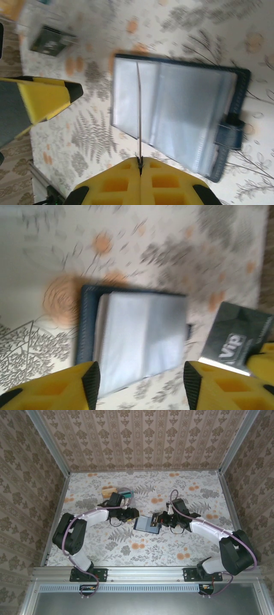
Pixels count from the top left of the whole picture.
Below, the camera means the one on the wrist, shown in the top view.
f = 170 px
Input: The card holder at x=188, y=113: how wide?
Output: approximately 0.101 m
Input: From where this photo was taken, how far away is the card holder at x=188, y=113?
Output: approximately 0.158 m
